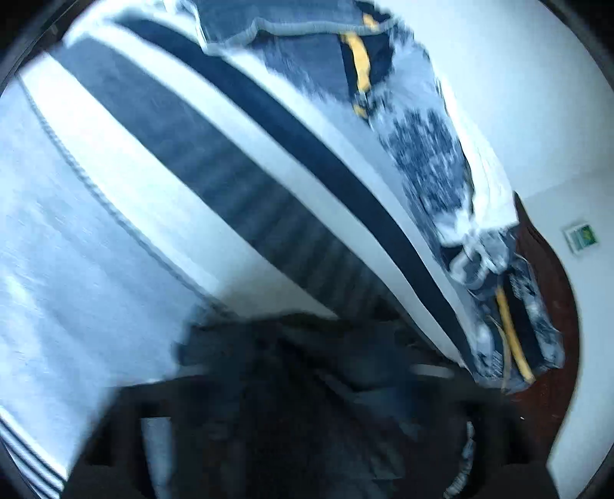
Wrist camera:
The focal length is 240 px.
Q: From the camera, how far is the surface at (349, 162), in m? No need to be exact.
A: 0.43m
Q: How far is the blue-and-white striped bedspread @ (184, 168) from me, looking through this camera, in m? No need to be exact.
A: 0.22m
Q: Need depth of the surface at (497, 238) from the camera. I need it in m. No need to be exact.
A: 0.66m
Q: Depth check: which is nearer the camera, the surface at (256, 121) or the surface at (417, 306)?
A: the surface at (256, 121)
Q: Camera-to-surface at (171, 299) range, in m? No need to be exact.
A: 0.17m
Q: How far is the surface at (308, 189) from me, looking through this camera, in m? No need to be exact.
A: 0.33m
Q: what is distance of the surface at (329, 240) to the camera
I need it in m. No need to be exact.
A: 0.32m
